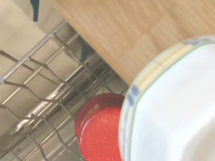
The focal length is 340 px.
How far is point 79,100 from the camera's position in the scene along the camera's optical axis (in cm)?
49.1

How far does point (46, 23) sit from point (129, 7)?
0.263m

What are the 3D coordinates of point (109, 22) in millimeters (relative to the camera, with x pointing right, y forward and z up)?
(2, 192, 32)

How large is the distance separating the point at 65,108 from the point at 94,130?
4.63 inches

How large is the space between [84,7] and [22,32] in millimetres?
282

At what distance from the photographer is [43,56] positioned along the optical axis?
1.208 ft

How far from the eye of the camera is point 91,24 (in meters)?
0.193

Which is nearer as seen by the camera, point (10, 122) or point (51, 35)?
point (51, 35)

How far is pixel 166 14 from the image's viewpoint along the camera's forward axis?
19.1 centimetres

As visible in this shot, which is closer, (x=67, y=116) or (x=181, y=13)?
(x=181, y=13)

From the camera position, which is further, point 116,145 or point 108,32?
point 116,145

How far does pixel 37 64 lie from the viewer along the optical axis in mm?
356

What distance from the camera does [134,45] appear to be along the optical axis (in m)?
0.189

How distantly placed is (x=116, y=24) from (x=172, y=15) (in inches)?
1.26

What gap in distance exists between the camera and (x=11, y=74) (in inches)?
12.98

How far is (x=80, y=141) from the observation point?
1.239 ft

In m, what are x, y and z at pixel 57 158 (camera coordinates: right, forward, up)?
(-0.069, 0.474, -0.109)

